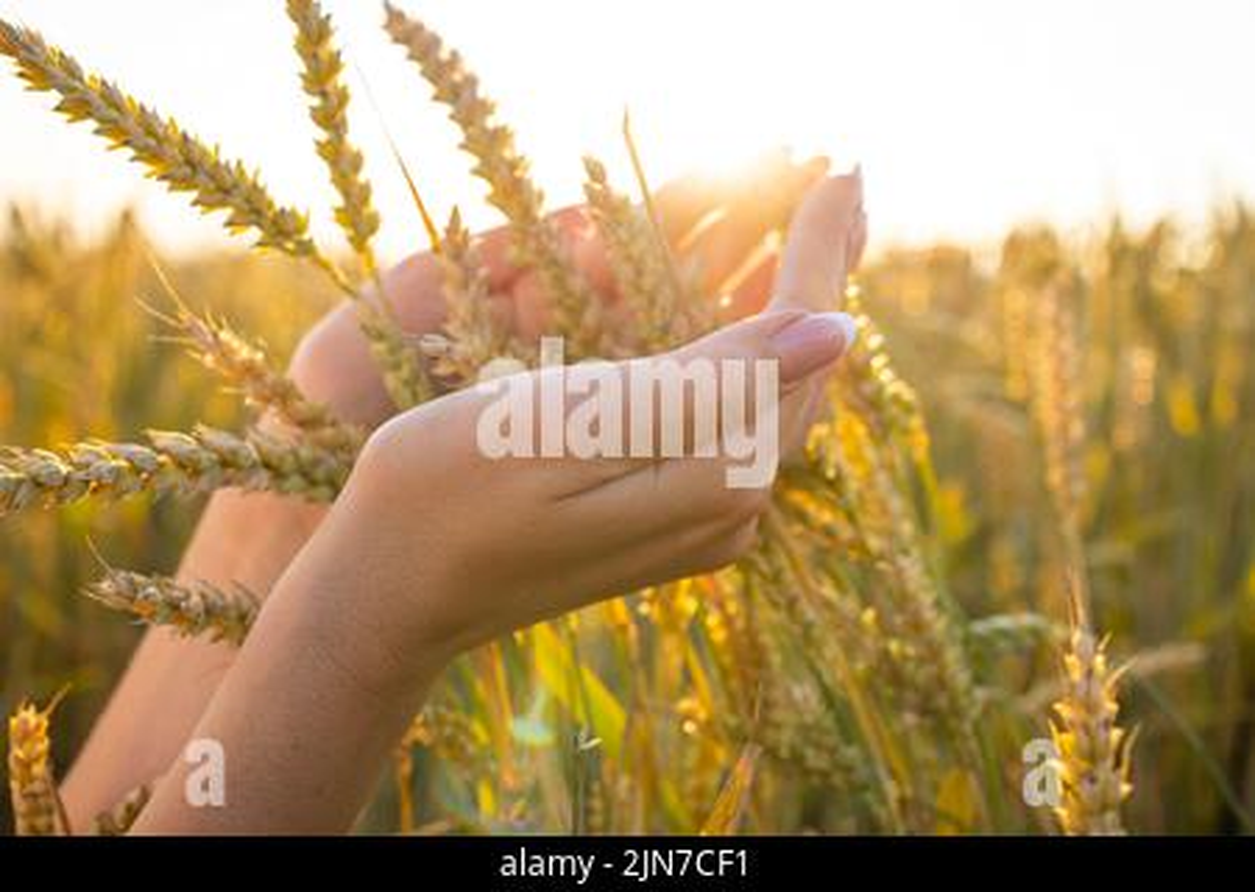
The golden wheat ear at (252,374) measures 13 mm across.
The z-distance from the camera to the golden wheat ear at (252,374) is 639 mm.
